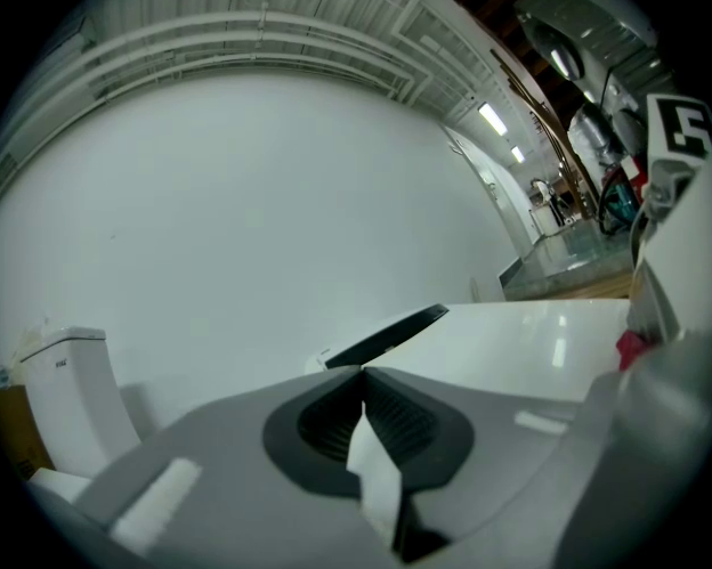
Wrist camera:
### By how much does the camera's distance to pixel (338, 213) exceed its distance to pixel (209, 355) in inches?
10.4

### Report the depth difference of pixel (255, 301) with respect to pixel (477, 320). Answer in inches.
6.6

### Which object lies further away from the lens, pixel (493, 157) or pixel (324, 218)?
pixel (493, 157)

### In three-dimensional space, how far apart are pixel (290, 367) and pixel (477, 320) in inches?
17.6

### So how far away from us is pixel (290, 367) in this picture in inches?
16.5

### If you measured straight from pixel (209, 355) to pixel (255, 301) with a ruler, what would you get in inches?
7.4

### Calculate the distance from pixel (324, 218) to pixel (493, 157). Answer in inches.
184.0

